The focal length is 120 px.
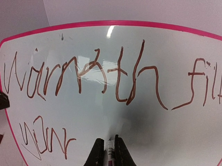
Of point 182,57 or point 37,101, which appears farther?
point 37,101

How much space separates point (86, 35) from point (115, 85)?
0.061 metres

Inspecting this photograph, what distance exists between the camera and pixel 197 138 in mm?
117

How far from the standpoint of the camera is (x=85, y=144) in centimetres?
14.7

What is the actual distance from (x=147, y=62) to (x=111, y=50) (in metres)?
0.038

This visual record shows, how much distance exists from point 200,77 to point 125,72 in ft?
0.289

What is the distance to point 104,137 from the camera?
0.140 meters

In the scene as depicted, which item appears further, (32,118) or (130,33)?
(32,118)

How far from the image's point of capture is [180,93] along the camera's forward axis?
115 millimetres

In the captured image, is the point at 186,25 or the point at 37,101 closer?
the point at 37,101

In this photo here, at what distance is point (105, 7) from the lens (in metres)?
0.390

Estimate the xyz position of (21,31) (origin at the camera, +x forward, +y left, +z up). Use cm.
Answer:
(44.9, 43.2, 26.2)

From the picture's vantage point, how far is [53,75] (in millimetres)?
134

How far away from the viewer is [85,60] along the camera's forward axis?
0.407 feet

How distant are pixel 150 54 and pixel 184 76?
0.151ft

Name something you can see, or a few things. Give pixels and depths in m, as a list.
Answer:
- marker [111,154]: 0.074 m

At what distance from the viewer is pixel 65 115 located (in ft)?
0.465

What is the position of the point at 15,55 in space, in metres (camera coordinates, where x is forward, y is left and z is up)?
(0.138, 0.140, 0.042)
